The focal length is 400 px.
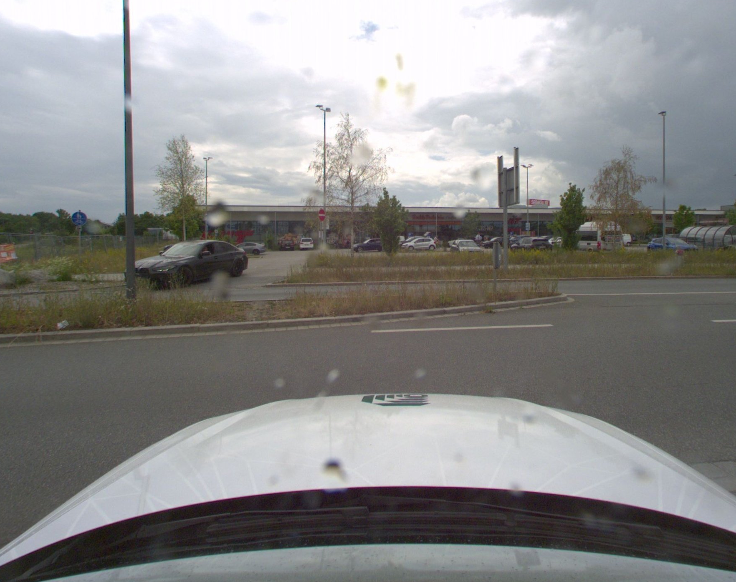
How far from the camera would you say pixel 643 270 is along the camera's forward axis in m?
15.5

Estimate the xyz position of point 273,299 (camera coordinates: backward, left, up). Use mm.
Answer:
(-9327, 2099, -147)

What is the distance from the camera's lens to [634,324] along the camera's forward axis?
6.70 m

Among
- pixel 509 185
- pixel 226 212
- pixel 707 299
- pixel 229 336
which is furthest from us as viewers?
pixel 226 212

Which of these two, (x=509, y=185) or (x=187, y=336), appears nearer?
(x=187, y=336)

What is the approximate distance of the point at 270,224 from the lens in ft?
212

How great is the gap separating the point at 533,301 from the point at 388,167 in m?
14.8

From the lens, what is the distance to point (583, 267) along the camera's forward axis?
16099 mm

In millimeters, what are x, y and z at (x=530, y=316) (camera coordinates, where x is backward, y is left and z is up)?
(-7375, -2995, -456)

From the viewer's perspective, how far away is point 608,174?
68.1ft

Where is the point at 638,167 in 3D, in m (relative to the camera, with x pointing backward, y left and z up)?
(-21.17, -15.11, 6.75)

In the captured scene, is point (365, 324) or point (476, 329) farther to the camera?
point (365, 324)

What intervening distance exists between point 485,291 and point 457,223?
211 ft

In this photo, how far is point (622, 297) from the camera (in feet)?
31.3

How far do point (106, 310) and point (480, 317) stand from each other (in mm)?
6648

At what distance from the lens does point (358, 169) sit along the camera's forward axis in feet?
68.2

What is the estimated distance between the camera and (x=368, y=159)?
20.6 m

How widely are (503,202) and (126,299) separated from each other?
42.8 ft

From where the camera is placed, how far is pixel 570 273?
47.5 ft

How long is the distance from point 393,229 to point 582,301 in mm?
18853

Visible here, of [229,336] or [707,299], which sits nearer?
[229,336]

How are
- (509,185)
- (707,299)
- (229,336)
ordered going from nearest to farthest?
(229,336) < (707,299) < (509,185)

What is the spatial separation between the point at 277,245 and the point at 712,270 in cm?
5778
